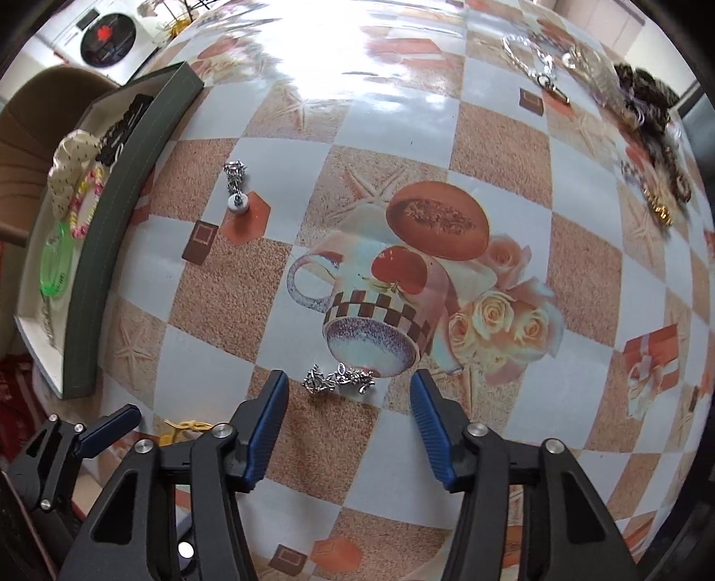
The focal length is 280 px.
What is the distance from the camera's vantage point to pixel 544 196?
0.129 meters

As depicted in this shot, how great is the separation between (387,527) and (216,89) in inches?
13.16

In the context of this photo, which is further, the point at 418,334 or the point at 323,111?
the point at 323,111

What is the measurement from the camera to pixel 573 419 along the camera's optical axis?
109 mm

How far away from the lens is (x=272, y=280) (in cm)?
13.6

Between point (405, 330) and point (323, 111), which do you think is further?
point (323, 111)

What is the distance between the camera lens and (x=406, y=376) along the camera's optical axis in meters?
0.123

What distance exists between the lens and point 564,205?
0.127m

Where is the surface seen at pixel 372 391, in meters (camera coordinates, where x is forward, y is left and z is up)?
(0.123, -0.007, -0.047)

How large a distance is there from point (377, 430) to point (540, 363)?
0.090 meters

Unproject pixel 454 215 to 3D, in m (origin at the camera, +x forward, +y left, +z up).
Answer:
(0.132, -0.049, 0.038)

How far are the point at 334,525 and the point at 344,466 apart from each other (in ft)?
0.140

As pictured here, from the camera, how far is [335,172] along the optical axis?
0.141 metres

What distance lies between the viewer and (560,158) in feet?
0.432

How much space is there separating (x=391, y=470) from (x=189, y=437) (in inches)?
4.64

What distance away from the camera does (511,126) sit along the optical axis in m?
0.138

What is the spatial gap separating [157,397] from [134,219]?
0.429 feet

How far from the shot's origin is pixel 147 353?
13.8 cm

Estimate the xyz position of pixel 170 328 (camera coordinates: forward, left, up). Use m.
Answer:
(0.138, 0.111, -0.021)

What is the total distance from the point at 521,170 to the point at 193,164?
210mm

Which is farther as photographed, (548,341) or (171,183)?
(171,183)
